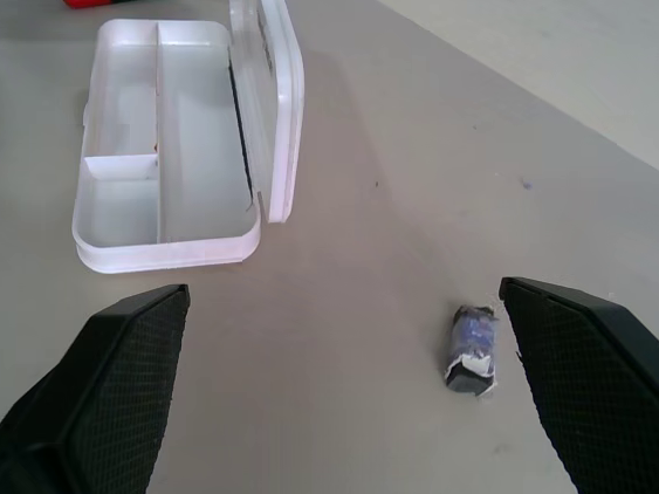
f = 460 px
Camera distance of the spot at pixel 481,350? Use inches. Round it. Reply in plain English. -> The spot at pixel 481,350 sits 8 in from the camera.
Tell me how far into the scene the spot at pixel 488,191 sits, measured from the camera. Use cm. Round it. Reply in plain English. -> The range from the camera to the spot at pixel 488,191 is 29 cm.
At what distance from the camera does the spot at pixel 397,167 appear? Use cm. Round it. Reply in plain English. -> The distance from the camera to the spot at pixel 397,167 is 29 cm.
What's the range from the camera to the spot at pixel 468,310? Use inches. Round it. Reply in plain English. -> The distance from the camera to the spot at pixel 468,310 is 8 in.
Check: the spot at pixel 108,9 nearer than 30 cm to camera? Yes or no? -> No
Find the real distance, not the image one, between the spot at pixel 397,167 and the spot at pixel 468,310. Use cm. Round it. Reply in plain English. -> The straight-line distance between the spot at pixel 397,167 and the spot at pixel 468,310 is 11 cm.
